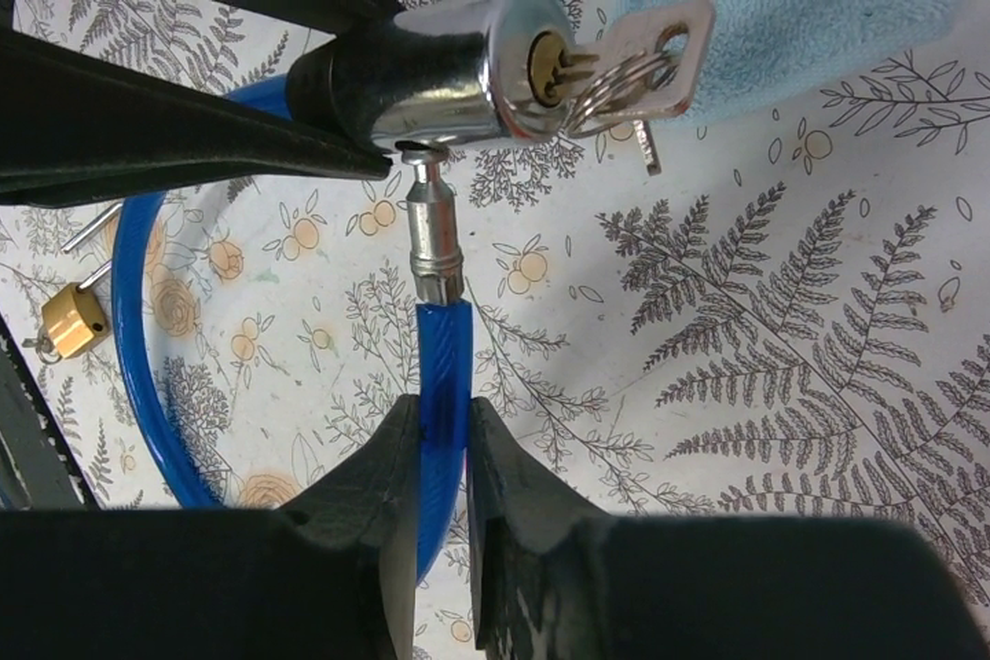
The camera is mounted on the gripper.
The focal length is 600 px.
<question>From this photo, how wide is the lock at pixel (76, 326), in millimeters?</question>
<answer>30</answer>
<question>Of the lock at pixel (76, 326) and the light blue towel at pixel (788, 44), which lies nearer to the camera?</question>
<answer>light blue towel</answer>
